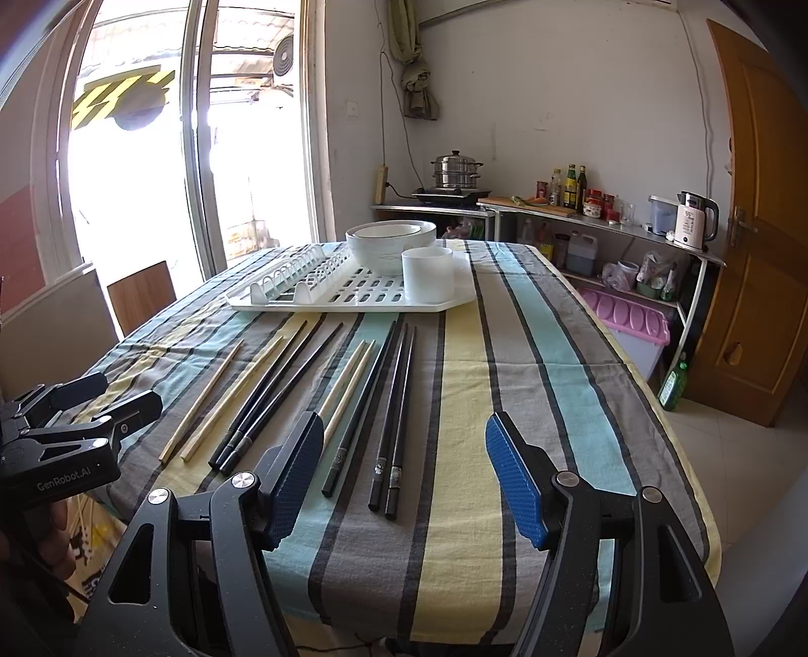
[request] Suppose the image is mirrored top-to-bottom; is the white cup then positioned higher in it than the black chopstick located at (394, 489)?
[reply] No.
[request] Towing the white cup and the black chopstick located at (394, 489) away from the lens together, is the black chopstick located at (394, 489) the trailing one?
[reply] Yes.
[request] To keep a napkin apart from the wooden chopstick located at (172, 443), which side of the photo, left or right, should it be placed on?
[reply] Right.
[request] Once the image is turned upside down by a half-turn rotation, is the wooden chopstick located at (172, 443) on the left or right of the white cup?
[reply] Right.
